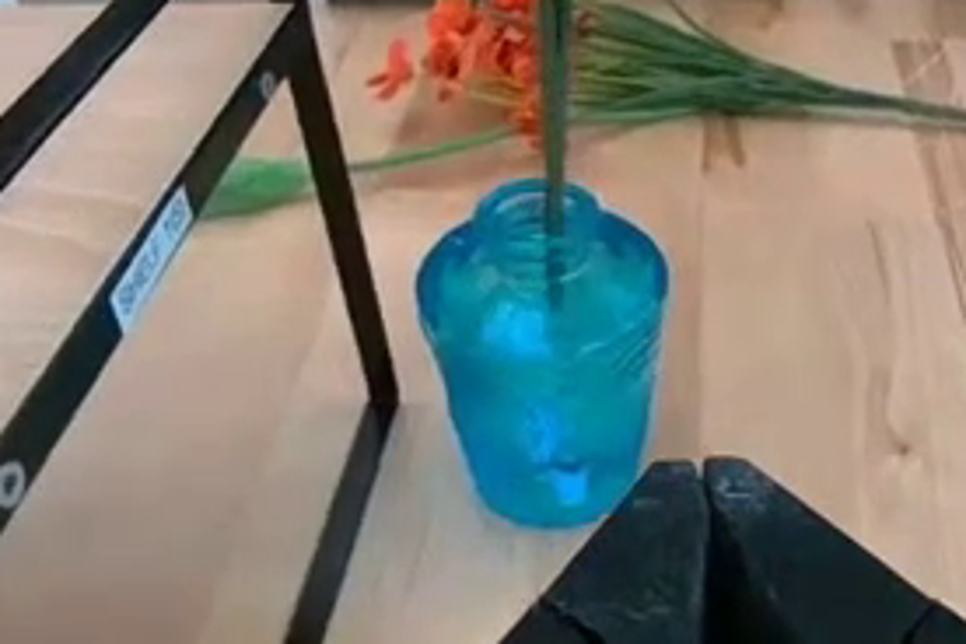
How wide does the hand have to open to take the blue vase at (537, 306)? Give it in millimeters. 66 millimeters.
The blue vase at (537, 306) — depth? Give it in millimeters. 303 millimeters.
